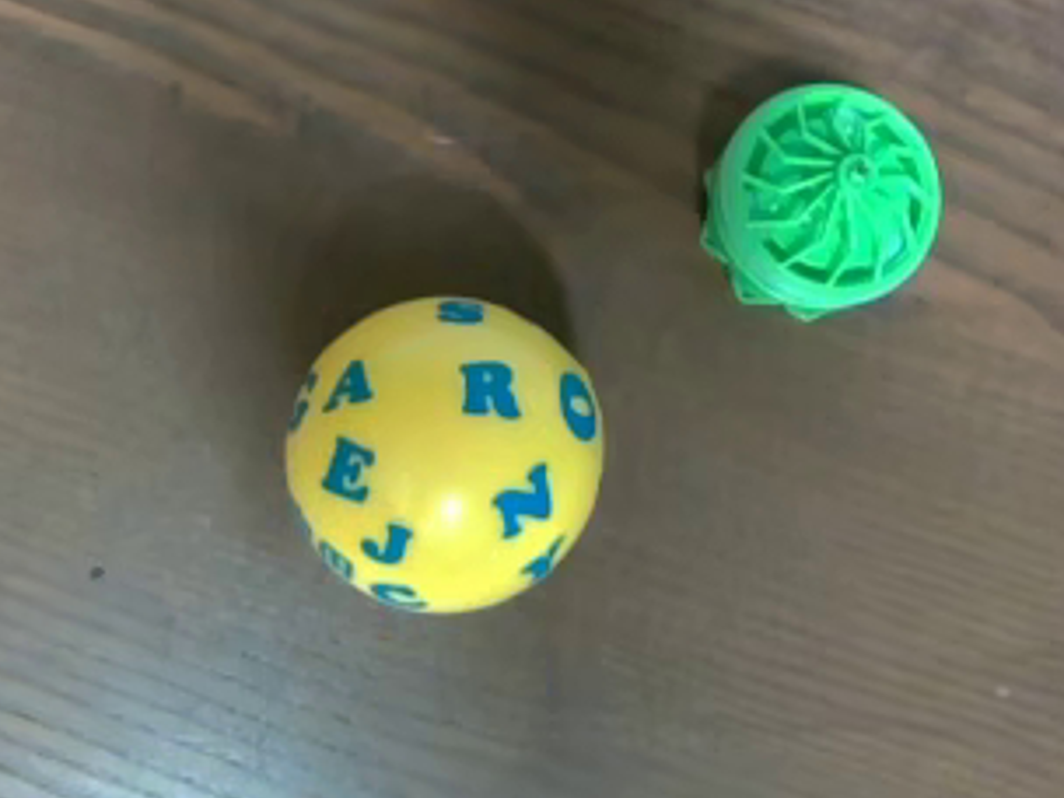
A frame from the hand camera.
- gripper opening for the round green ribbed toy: 2.1 in.
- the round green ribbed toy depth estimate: 10.1 in.
